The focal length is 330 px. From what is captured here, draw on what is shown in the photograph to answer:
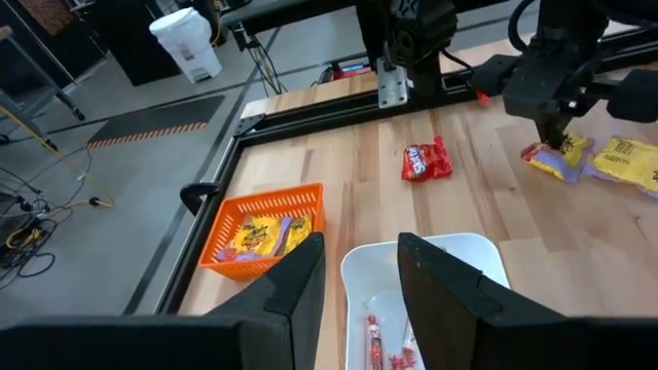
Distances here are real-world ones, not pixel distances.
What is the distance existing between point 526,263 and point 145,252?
2013mm

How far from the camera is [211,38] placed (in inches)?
143.37

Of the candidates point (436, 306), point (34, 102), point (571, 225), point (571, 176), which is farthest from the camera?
point (34, 102)

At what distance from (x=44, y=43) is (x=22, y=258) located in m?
3.33

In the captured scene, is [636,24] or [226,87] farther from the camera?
[226,87]

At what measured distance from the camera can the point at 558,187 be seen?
0.39m

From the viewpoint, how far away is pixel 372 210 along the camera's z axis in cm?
45.7

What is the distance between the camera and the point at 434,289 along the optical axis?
0.249 feet

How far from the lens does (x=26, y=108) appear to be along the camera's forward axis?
132.00 inches

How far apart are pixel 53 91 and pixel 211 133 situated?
227.4 cm

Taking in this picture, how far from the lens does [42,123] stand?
4.08 metres

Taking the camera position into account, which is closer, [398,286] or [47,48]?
[398,286]

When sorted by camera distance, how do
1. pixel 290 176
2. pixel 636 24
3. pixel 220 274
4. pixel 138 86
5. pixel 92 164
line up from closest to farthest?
pixel 636 24, pixel 220 274, pixel 290 176, pixel 92 164, pixel 138 86

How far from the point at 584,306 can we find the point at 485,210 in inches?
5.43

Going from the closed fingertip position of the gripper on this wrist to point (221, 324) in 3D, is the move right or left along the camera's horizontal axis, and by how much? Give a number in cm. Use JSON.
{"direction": "left", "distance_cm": 2.2}

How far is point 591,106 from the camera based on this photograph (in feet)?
1.14

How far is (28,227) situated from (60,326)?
10.638 feet

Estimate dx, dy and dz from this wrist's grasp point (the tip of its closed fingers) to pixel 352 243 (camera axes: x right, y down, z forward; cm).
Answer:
(1.6, 5.2, 32.1)

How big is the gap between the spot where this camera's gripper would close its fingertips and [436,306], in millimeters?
37

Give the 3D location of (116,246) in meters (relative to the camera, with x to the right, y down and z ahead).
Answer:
(-1.306, 0.353, 2.003)

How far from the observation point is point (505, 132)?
0.48 metres

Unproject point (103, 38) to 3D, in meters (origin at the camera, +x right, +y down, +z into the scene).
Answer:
(-2.462, -1.611, 3.546)

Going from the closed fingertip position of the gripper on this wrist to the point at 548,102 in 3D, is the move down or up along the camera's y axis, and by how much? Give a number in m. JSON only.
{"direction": "up", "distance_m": 0.100}

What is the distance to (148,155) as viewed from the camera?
2692 mm

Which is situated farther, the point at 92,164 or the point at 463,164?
the point at 92,164

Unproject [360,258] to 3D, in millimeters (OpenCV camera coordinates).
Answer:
(28, 68, 324)

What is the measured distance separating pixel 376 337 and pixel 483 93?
1.049 feet
